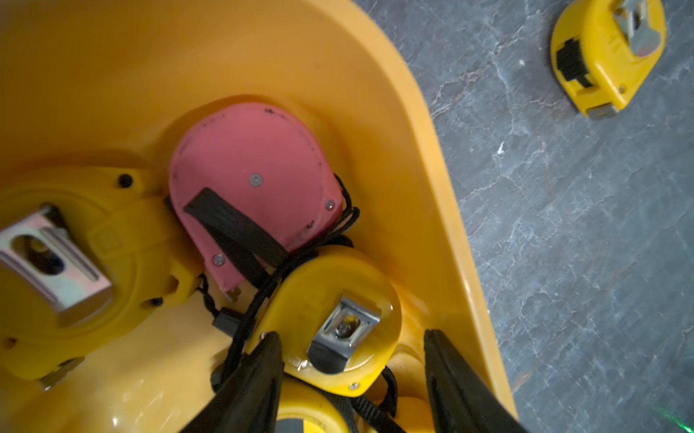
Prompt: Q: how far are the fingertips from the clip-up yellow measure?
A. 338 mm B. 1001 mm C. 582 mm D. 196 mm
Response: D.

